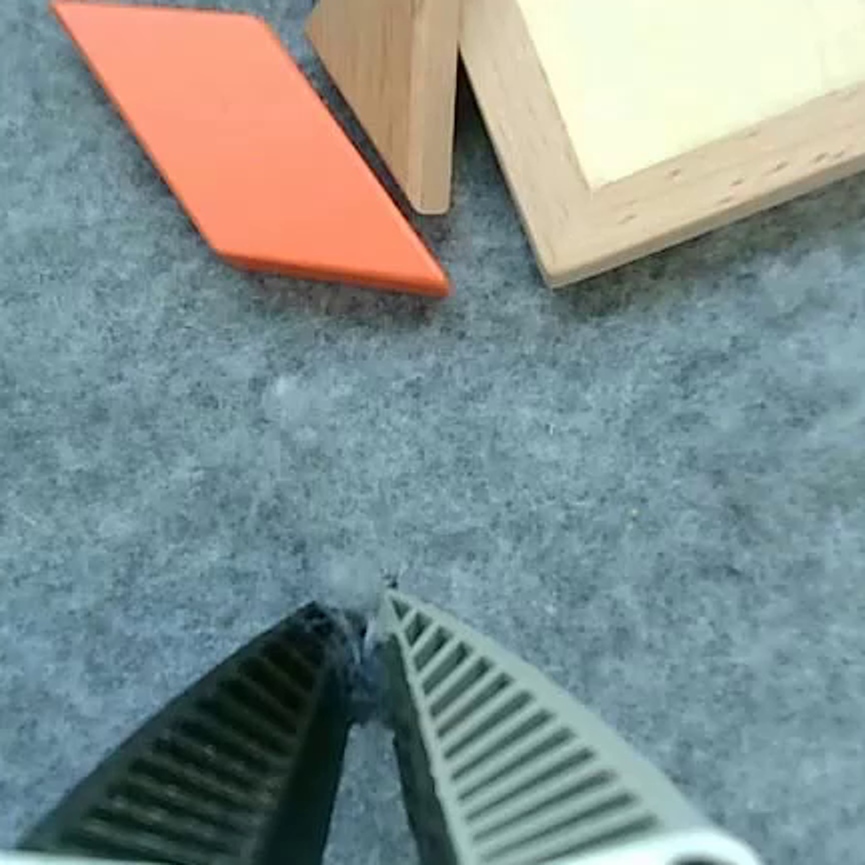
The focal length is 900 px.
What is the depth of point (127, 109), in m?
0.14
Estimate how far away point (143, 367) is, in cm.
14.4
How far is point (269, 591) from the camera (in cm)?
13.8
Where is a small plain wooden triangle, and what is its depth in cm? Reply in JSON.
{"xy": [383, 43], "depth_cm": 12.7}
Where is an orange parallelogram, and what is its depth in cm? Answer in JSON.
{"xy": [259, 163], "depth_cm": 13.2}
